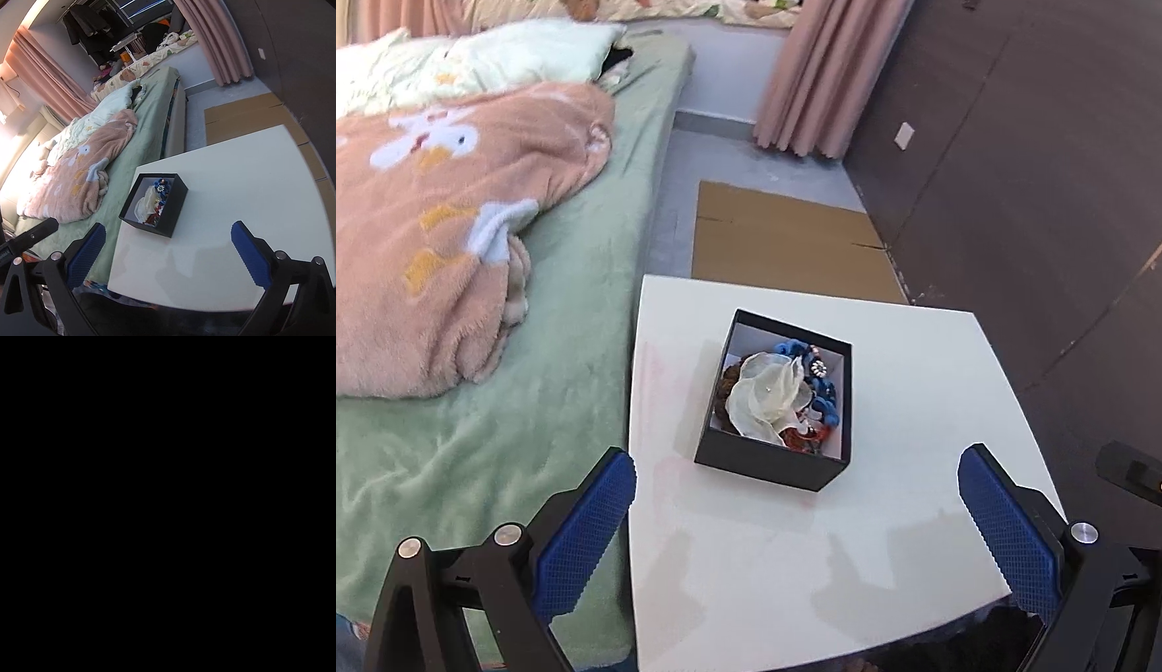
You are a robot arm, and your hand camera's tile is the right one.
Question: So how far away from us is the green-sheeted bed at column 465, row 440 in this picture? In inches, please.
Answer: 10.1 in.

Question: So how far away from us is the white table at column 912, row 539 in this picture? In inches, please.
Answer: 11.5 in.

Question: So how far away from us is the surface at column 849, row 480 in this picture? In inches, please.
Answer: 12.7 in.

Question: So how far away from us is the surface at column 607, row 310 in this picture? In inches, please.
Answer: 15.0 in.

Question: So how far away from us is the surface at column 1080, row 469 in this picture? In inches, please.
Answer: 22.5 in.

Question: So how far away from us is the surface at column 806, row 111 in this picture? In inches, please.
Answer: 59.5 in.

